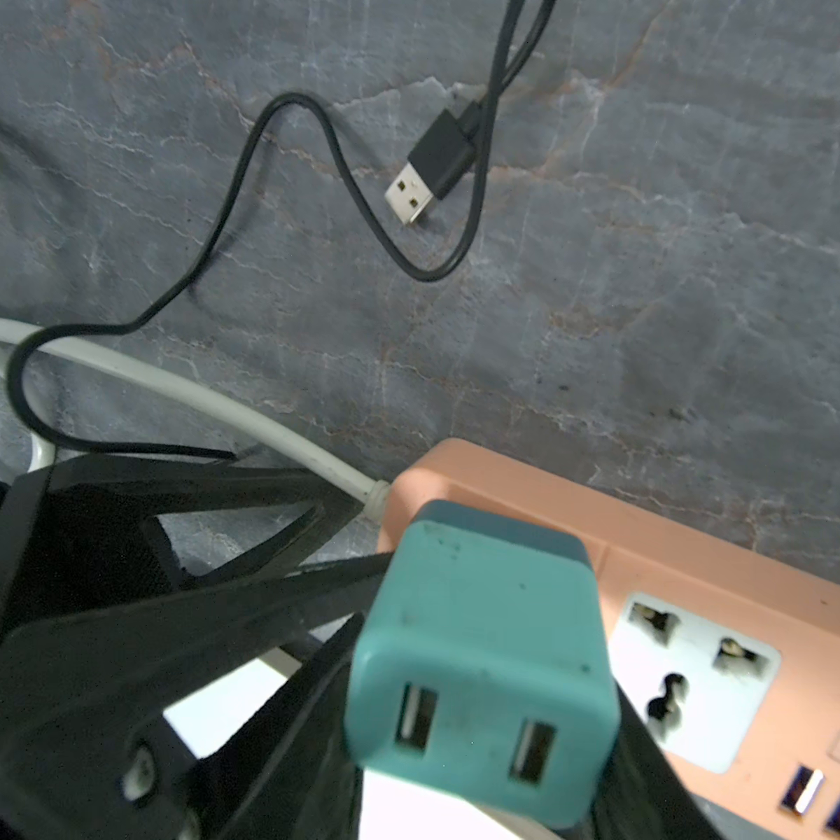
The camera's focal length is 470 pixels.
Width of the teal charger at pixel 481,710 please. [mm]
About 40 millimetres, judging by the image.
